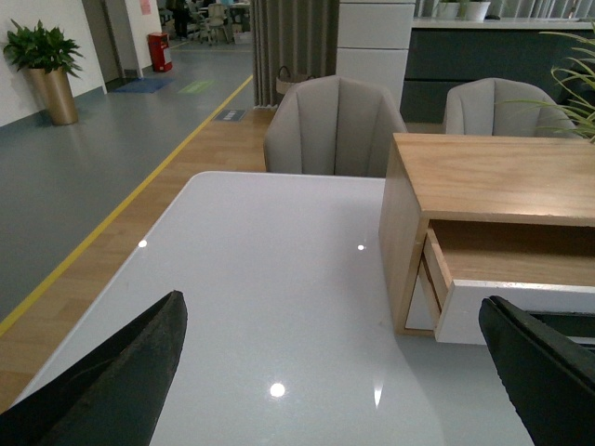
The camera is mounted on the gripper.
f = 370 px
Question: Give the along-axis distance from the fingertip plane to the drawer located at column 540, row 267. (Unit: centimetres) No need to be exact. Just the number.
Answer: 27

Question: From the jaws, how far left or right is the drawer located at column 540, row 267? (Unit: centimetres) No need to be exact.
Answer: 27 to the right

